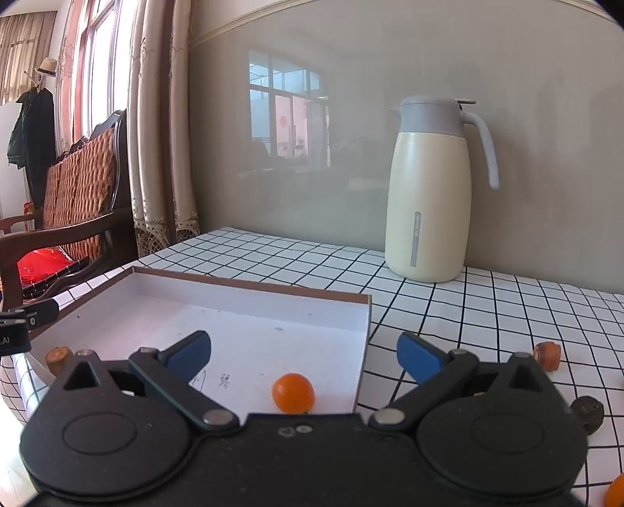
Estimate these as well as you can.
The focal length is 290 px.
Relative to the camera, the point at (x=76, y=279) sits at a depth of 67.0 centimetres.
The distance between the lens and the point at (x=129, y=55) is 56.8 centimetres.
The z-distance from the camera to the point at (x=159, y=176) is 66.2 centimetres.
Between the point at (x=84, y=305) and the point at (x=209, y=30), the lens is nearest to the point at (x=84, y=305).
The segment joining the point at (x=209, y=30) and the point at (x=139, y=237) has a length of 62.4 centimetres.
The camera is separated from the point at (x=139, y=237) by 72.0 centimetres.
